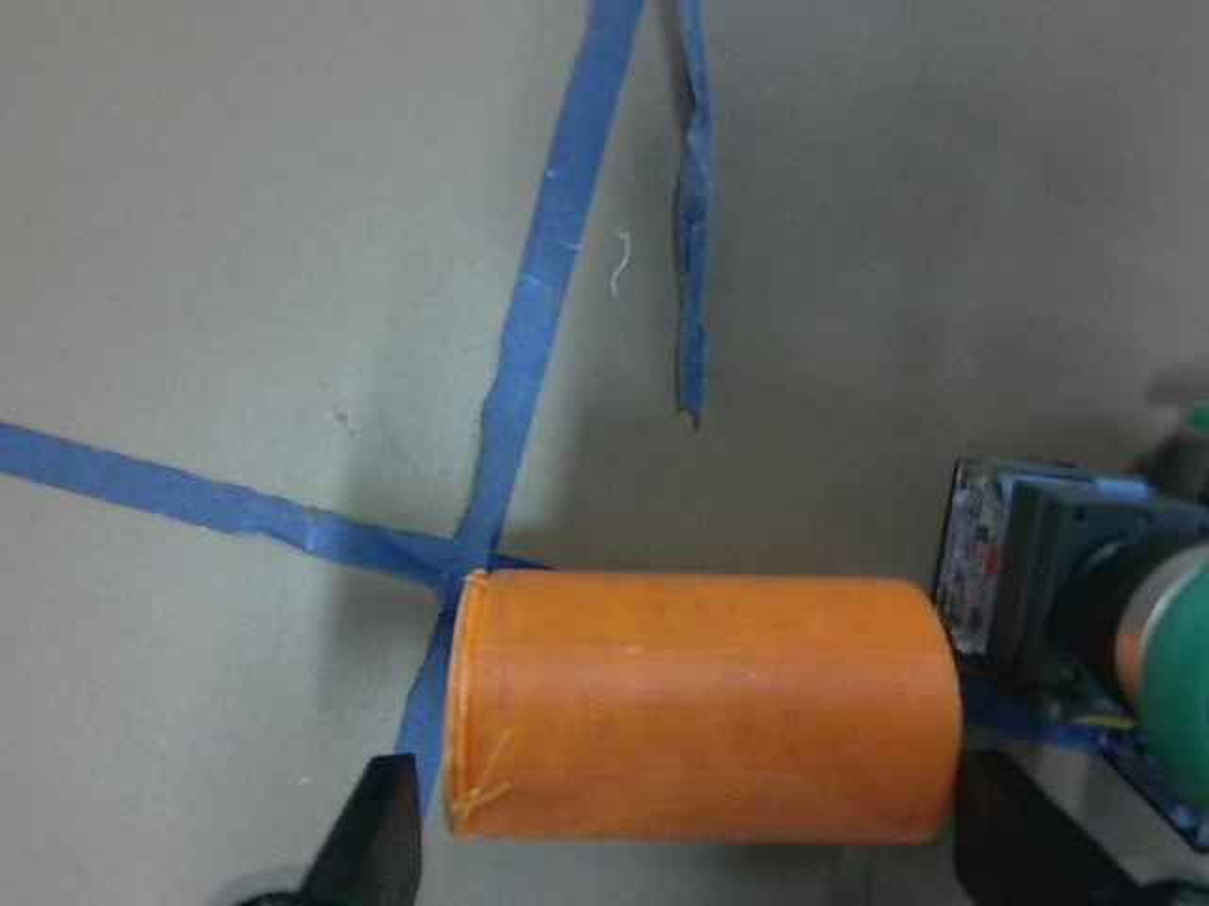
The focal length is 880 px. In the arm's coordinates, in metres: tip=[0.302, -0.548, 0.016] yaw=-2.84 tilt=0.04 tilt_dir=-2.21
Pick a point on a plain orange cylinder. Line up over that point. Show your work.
Plain orange cylinder: pixel (699, 703)
Going straight down, the gripper lands at: (677, 770)
Error right in the image ≈ 0.002 m
Error up in the image ≈ 0.020 m
Image right, in the arm's axes = (cos(yaw), sin(yaw)) = (cos(-2.84), sin(-2.84)) = (-0.955, -0.297)
Image up, in the arm's axes = (-sin(yaw), cos(yaw)) = (0.297, -0.955)
Move = error right × image right + error up × image up = 0.002 × (-0.955, -0.297) + 0.020 × (0.297, -0.955) = (0.004, -0.020) m
Goal = tip + move = (0.302, -0.548) + (0.004, -0.020) = (0.306, -0.568) m
Length of the move = √(0.004² + (-0.020)²) = 0.02040 m
Lined up to begin with (within 0.02 m)? 0.02040 ≥ 0.02, so no
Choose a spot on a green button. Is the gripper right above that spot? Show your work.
Green button: pixel (1175, 659)
Going straight down, the gripper lands at: (677, 770)
Error right in the image ≈ 0.053 m
Error up in the image ≈ 0.037 m
Image right, in the arm's axes = (cos(yaw), sin(yaw)) = (cos(-2.84), sin(-2.84)) = (-0.955, -0.297)
Image up, in the arm's axes = (-sin(yaw), cos(yaw)) = (0.297, -0.955)
Move = error right × image right + error up × image up = 0.053 × (-0.955, -0.297) + 0.037 × (0.297, -0.955) = (-0.040, -0.051) m
Goal = tip + move = (0.302, -0.548) + (-0.040, -0.051) = (0.262, -0.599) m
Length of the move = √((-0.040)² + (-0.051)²) = 0.065 m
Lined up (within 0.02 m)? 0.065 ≥ 0.02, so no
